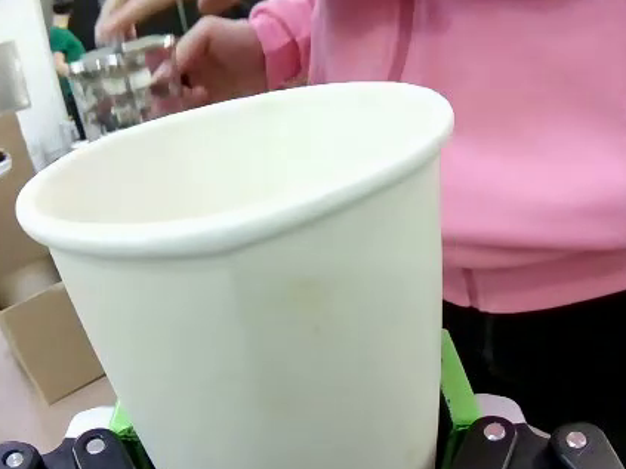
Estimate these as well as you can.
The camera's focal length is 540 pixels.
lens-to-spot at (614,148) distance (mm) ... 277
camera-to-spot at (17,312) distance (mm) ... 360
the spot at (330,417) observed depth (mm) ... 88
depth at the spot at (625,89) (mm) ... 269
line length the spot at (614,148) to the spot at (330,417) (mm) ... 268
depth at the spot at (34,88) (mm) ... 5265
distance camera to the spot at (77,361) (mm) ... 400
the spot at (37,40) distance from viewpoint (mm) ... 5173
